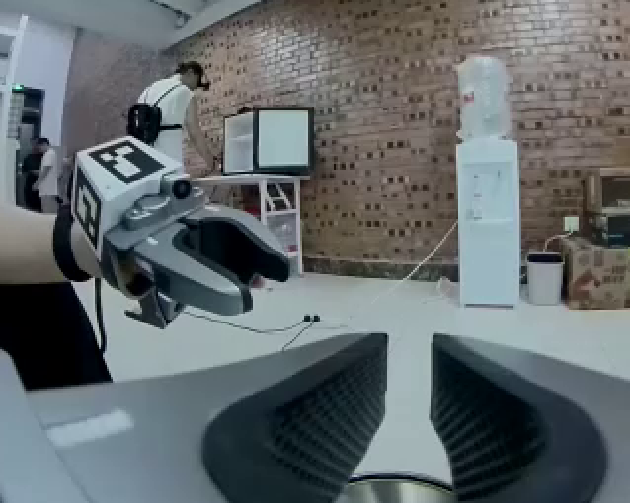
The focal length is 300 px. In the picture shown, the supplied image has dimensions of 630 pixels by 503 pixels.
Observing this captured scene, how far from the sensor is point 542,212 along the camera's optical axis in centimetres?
138.9

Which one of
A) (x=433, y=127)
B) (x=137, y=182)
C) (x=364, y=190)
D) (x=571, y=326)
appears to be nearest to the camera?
(x=137, y=182)

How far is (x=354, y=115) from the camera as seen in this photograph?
1.973m

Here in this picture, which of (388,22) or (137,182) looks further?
(388,22)

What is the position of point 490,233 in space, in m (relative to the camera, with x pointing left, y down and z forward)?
(-0.815, -0.061, 1.239)

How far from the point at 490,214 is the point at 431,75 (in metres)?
1.050

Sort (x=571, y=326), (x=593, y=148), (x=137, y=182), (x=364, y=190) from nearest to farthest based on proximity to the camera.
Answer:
(x=137, y=182), (x=571, y=326), (x=593, y=148), (x=364, y=190)

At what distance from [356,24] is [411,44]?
0.501 metres

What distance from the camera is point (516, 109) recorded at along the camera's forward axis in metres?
1.337

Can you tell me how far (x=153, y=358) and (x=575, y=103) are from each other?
246.9cm

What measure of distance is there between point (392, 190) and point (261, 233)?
5.880 feet

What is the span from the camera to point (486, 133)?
3.931 feet

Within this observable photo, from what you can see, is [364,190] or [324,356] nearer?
[324,356]

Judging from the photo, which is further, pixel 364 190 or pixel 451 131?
pixel 364 190

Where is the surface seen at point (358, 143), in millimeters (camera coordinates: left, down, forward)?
(-282, -759, 1998)

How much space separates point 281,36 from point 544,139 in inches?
89.26

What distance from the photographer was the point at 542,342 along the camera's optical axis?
0.926 metres

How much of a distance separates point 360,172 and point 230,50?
6.353 feet

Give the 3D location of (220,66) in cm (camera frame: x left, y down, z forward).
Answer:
(105.6, -178.5, 272.4)

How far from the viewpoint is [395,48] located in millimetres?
1690

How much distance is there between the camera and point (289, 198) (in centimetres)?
222.4

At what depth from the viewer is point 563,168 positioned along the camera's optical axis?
1256 mm

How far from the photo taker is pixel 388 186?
193.2 cm
